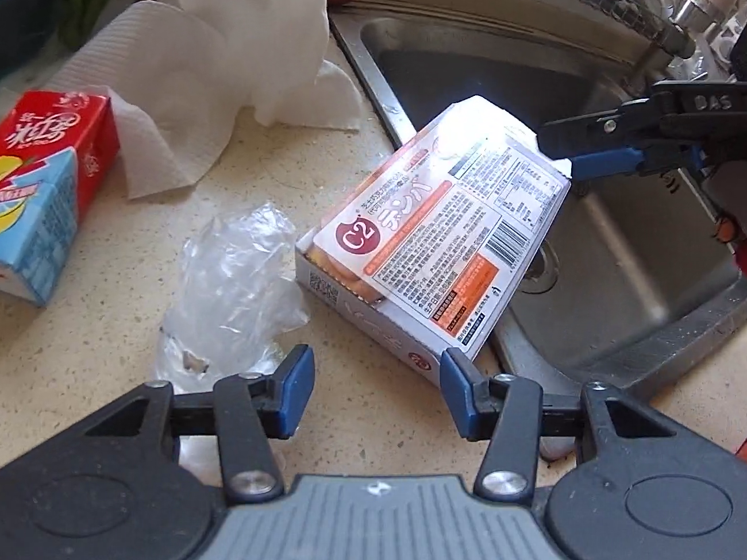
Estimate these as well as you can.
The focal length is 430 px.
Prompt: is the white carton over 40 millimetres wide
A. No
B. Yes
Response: B

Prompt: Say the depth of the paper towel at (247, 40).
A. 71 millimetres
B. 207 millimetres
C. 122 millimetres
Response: B

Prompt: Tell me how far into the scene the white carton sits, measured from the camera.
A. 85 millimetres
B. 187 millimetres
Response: B

